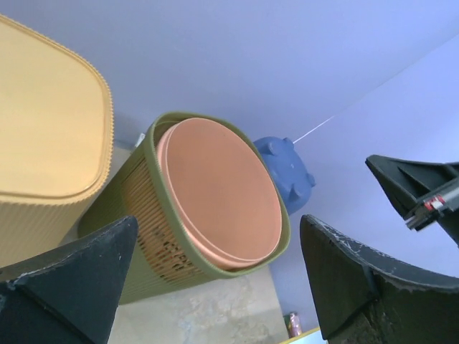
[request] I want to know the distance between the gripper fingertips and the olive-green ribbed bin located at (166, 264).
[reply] Approx. 237 millimetres
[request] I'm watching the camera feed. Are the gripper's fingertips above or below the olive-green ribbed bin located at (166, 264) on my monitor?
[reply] Above
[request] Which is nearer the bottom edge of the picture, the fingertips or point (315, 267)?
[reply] Point (315, 267)
